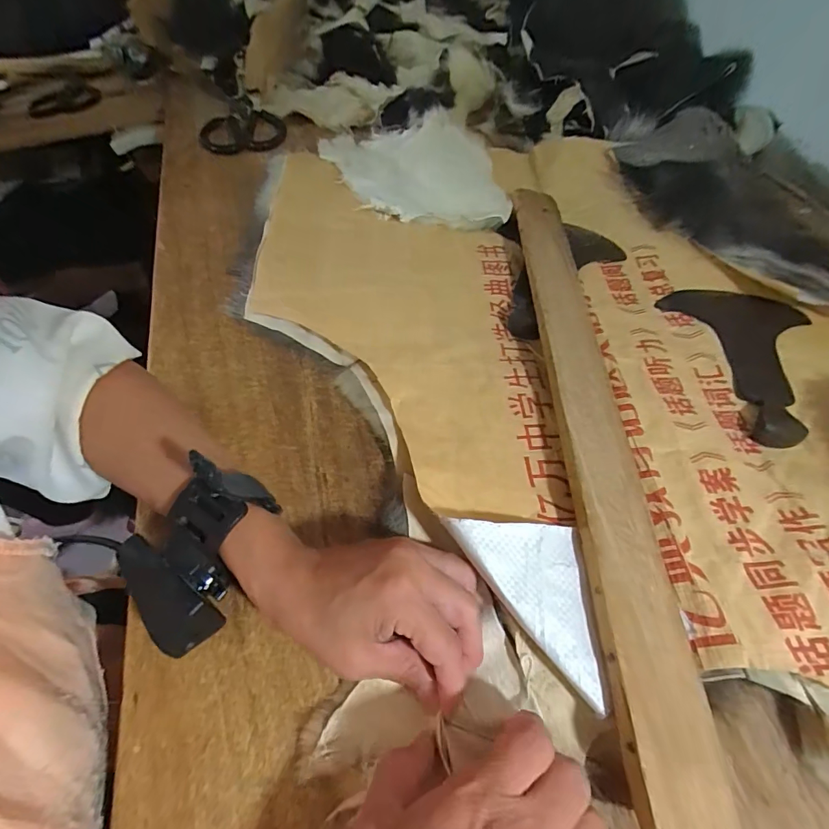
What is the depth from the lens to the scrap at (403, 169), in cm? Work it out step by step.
Opposite edges: (320, 156), (490, 158)
Real size across the line of sight ≈ 18.8 cm
Size in the image = √((490 − 320)² + (158 − 156)²) = 170 px
Focal length ≈ 440 px
Distance from the camera = focal length × real size ÷ size in the image = 440 × 18.8 ÷ 170 = 48.7 cm
